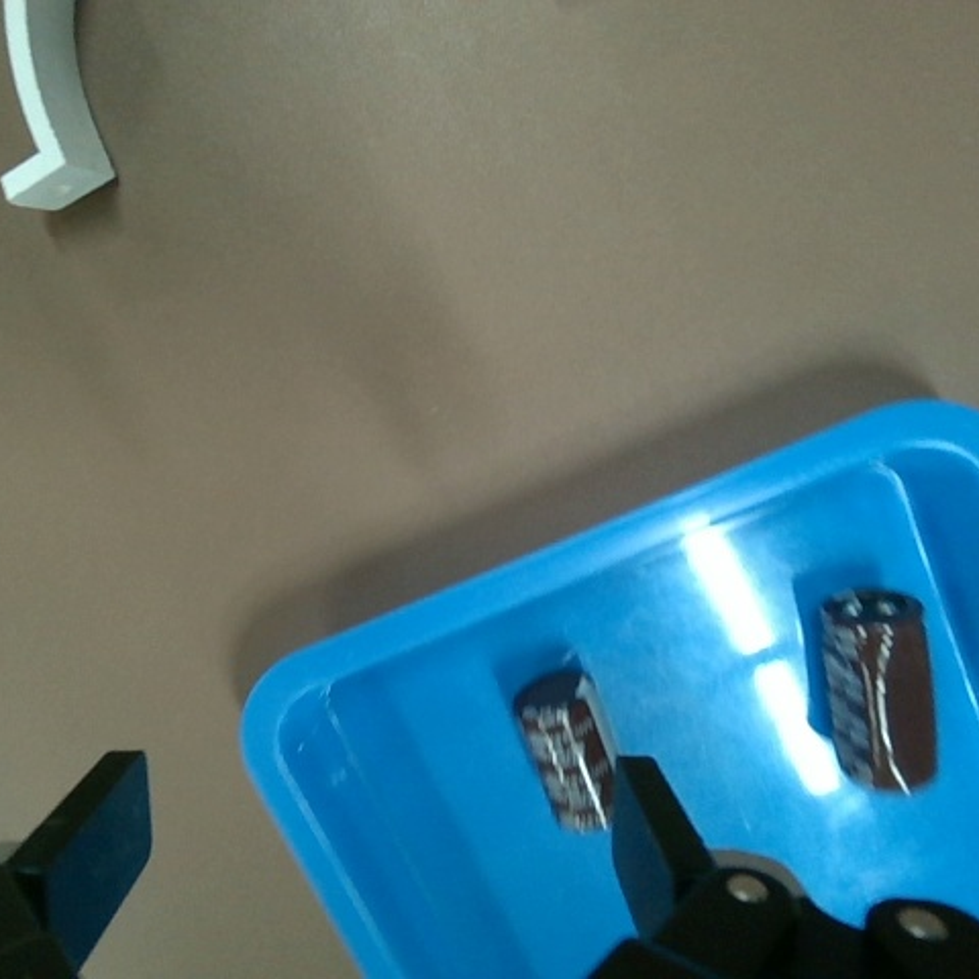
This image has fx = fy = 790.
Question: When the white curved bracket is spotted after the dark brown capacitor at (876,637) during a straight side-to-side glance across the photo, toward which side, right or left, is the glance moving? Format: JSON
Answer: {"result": "left"}

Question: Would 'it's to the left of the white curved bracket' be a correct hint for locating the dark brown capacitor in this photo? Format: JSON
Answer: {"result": "no"}

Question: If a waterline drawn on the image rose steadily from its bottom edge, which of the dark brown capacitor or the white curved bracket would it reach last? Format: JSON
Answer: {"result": "the white curved bracket"}

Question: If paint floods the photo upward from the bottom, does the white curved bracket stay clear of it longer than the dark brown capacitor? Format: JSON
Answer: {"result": "yes"}

